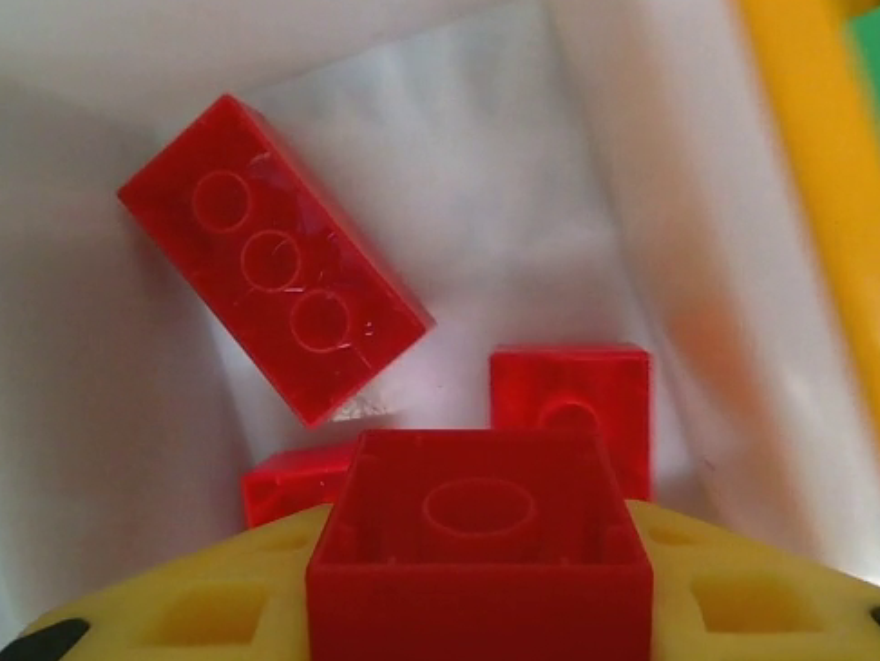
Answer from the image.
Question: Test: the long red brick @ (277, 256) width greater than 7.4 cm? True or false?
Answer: false

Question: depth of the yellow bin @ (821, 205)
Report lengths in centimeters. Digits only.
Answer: 8.3

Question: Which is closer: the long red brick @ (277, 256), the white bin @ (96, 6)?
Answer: white bin

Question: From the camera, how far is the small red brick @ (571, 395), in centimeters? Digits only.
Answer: 13.8

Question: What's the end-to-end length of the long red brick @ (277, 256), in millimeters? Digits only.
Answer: 63

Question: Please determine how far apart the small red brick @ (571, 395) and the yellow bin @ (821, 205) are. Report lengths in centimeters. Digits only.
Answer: 6.7

